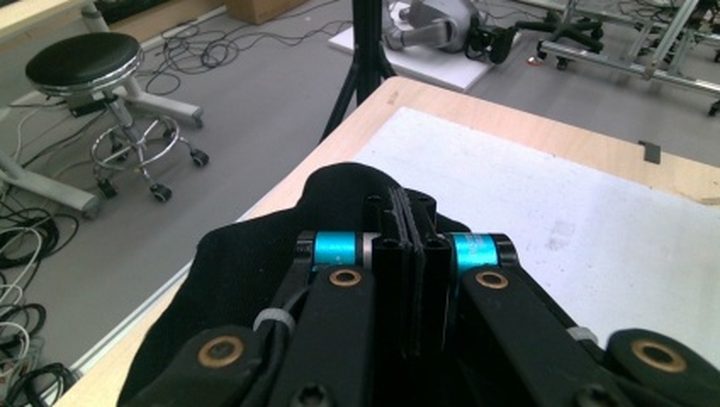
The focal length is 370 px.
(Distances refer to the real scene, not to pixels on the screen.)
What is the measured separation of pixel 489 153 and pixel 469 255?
49.6cm

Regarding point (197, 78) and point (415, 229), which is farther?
point (197, 78)

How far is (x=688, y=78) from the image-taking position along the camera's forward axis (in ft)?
5.385

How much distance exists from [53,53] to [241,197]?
2.327 feet

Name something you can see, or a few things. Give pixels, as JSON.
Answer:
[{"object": "black fabric", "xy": [247, 262]}]

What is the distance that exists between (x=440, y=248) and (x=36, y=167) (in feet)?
6.439

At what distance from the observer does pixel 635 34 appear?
209.3cm

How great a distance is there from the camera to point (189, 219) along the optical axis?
51.40 inches

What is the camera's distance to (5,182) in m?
1.411

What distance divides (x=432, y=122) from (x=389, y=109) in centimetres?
8.3

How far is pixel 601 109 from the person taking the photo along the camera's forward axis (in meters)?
1.661

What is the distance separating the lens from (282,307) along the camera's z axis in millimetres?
72

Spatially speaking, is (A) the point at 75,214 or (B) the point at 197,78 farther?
(B) the point at 197,78

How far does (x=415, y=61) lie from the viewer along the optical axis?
192.4 centimetres

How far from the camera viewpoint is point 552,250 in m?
0.433

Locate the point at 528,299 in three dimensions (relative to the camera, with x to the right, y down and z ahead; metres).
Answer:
(0.031, 0.017, 0.067)

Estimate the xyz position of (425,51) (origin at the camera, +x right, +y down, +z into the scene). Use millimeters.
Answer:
(352, -822, 1988)
